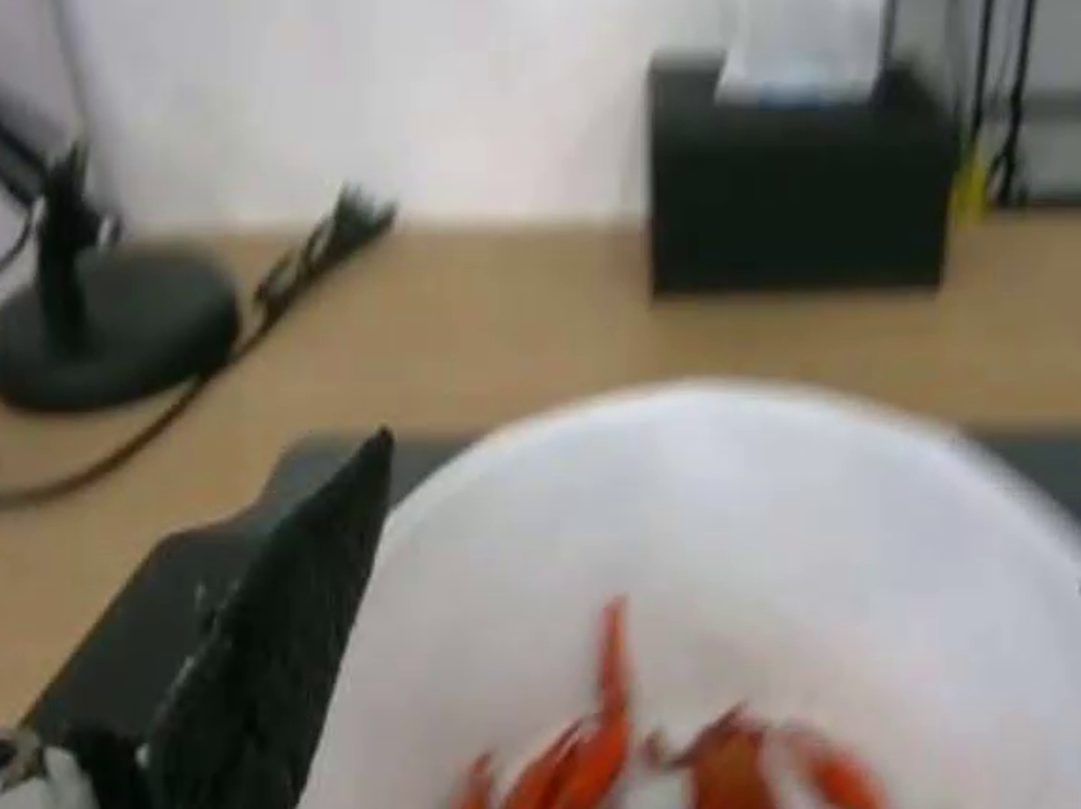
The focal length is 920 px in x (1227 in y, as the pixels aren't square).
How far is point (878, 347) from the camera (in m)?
0.57
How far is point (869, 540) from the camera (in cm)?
32.4
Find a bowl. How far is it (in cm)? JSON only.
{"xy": [829, 565], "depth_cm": 33.2}
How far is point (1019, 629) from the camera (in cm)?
28.5
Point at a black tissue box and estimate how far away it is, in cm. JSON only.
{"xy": [816, 192], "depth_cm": 59.1}
